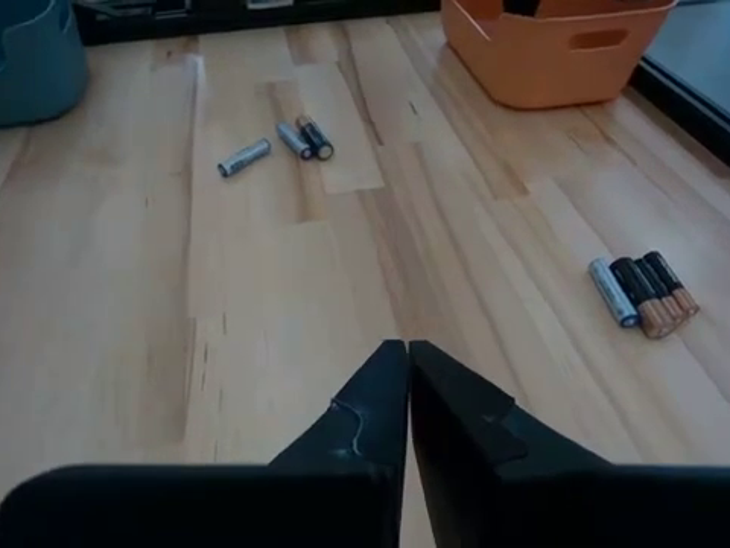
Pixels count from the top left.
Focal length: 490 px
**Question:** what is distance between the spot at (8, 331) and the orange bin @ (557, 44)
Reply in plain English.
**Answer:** The distance separating the spot at (8, 331) and the orange bin @ (557, 44) is roughly 403mm.

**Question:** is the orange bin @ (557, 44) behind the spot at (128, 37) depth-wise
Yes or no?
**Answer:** No

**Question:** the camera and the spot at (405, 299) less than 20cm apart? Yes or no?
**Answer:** No

